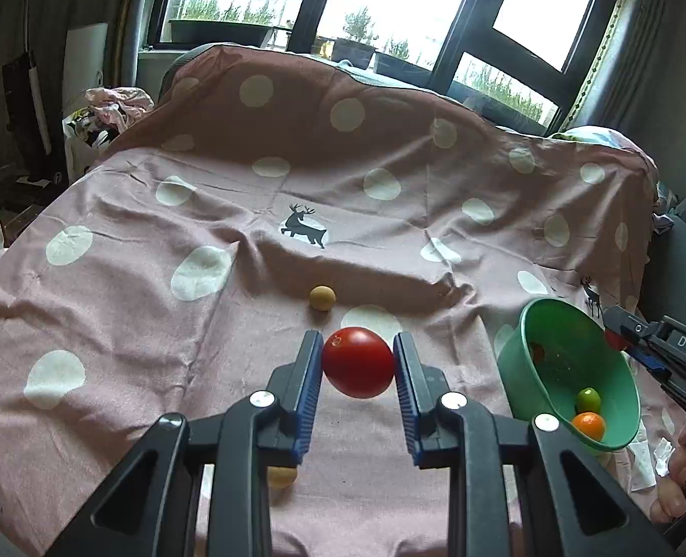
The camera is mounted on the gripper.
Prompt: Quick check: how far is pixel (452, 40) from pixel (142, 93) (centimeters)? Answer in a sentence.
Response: Pixel (452, 40) and pixel (142, 93) are 108.3 centimeters apart.

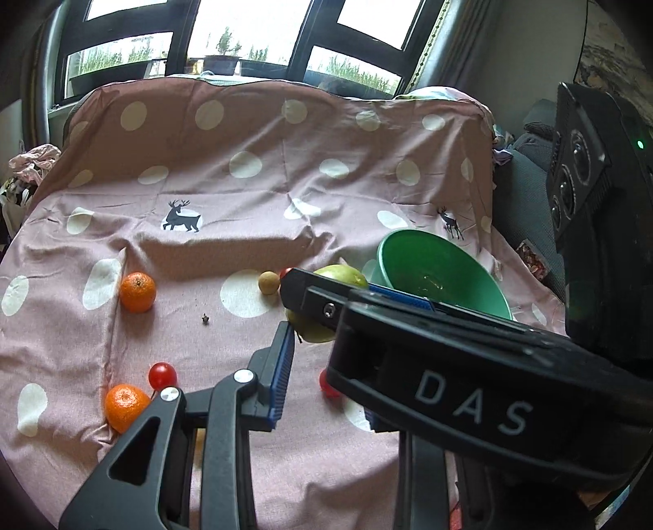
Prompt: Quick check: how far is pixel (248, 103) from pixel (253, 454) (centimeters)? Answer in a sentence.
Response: Pixel (248, 103) and pixel (253, 454) are 61.2 centimeters apart.

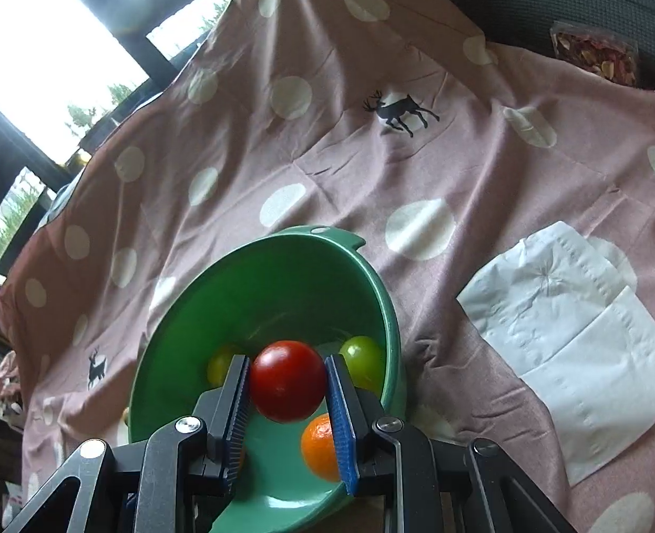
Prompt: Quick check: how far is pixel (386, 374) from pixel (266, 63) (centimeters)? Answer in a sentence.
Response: Pixel (386, 374) and pixel (266, 63) are 48.9 centimeters apart.

